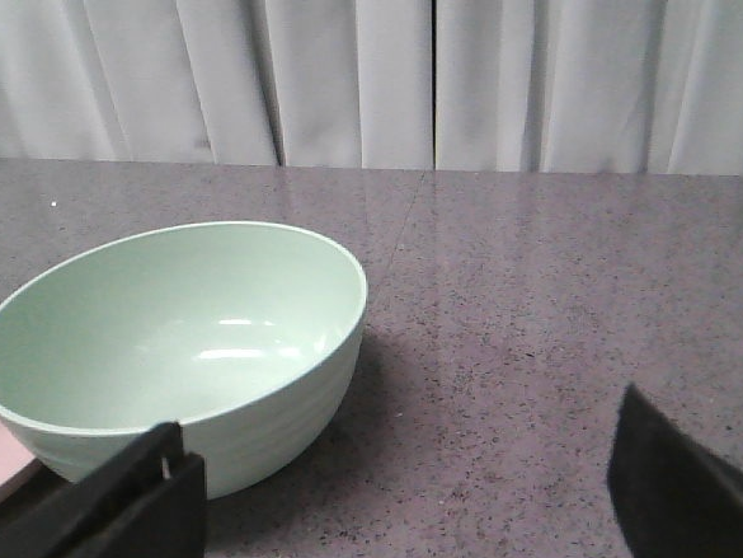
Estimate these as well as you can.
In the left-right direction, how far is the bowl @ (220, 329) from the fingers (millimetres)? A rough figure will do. It comes to 120 mm left.
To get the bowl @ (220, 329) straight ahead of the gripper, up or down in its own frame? Move down.
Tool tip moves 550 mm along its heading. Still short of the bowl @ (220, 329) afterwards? No.
